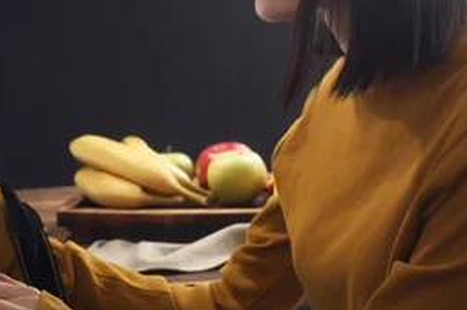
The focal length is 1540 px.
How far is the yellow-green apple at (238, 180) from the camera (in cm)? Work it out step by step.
Edge pixels: (207, 177), (270, 177)
True size: about 9.4 cm
Size in the image = 270 - 207 = 63 px
Distance from the camera = focal length * true size / size in the image = 1540 * 9.4 / 63 = 229.8 cm
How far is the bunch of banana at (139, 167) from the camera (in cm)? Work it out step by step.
Edge pixels: (75, 175), (208, 196)
True size: about 20.5 cm
Size in the image = sqrt((208 - 75)^2 + (196 - 175)^2) = 135 px
Distance from the camera = focal length * true size / size in the image = 1540 * 20.5 / 135 = 233.9 cm
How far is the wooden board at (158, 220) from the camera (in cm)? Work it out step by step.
Edge pixels: (57, 212), (249, 221)
True size: about 28.0 cm
Size in the image = sqrt((249 - 57)^2 + (221 - 212)^2) = 192 px
Distance from the camera = focal length * true size / size in the image = 1540 * 28.0 / 192 = 224.6 cm
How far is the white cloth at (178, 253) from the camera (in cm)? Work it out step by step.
Edge pixels: (88, 250), (247, 229)
True size: about 22.0 cm
Size in the image = sqrt((247 - 88)^2 + (250 - 229)^2) = 160 px
Distance from the camera = focal length * true size / size in the image = 1540 * 22.0 / 160 = 211.8 cm
